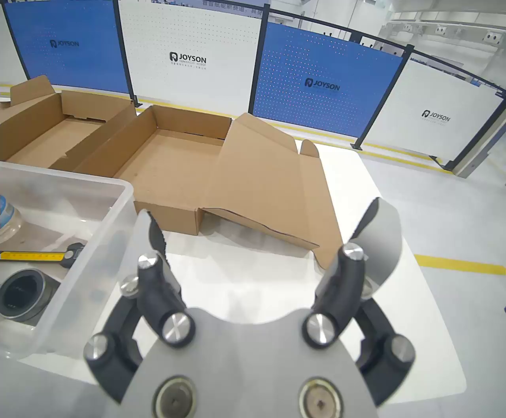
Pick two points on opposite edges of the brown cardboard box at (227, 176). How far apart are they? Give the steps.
Real size ≈ 48.1 cm
Edge pixels: (100, 146), (331, 201)
Size in pixels = √((331 − 100)² + (201 − 146)²) = 237 px
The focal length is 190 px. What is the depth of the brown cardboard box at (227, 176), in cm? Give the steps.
Distance from the camera = focal length × real size / size in pixels = 190 × 48.1 / 237 = 38.6 cm
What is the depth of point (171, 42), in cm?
190.8
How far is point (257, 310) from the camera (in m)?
0.255
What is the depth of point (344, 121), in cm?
233.3
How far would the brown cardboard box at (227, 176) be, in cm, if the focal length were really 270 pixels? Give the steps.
Distance from the camera = focal length × real size / size in pixels = 270 × 48.1 / 237 = 54.8 cm
